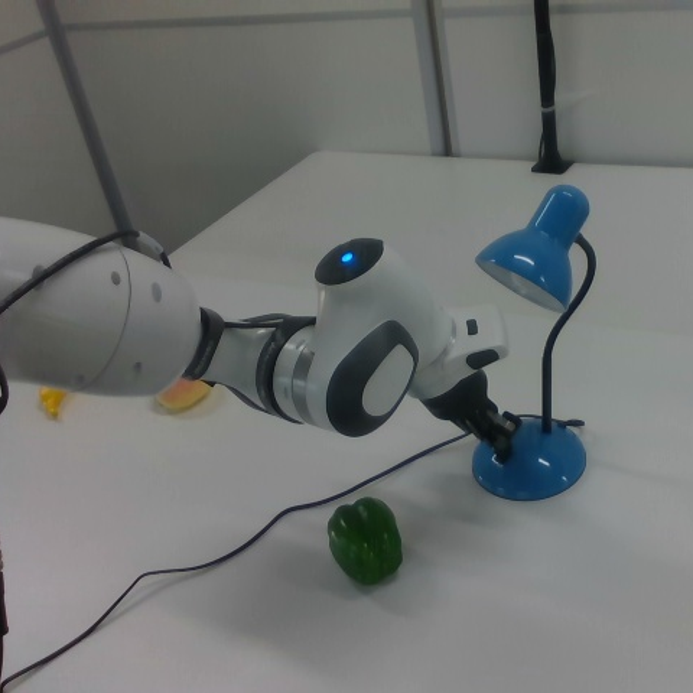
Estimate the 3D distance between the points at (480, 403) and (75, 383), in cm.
44.3
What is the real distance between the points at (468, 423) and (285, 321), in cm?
23.7
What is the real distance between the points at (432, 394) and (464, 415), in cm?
5.7
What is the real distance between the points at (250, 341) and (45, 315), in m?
0.28
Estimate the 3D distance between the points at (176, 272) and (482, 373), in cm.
38.9
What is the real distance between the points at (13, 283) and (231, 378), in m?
0.30
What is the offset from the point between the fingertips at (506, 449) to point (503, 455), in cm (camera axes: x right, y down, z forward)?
-0.4, 0.5, -1.2
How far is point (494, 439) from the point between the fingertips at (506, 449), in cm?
5.0
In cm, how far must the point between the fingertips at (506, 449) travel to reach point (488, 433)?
6.7
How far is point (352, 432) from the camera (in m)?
0.79
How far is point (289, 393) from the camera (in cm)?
79.6
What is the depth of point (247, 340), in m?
0.82
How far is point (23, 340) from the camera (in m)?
0.54
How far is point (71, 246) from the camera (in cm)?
57.1
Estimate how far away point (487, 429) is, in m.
0.97
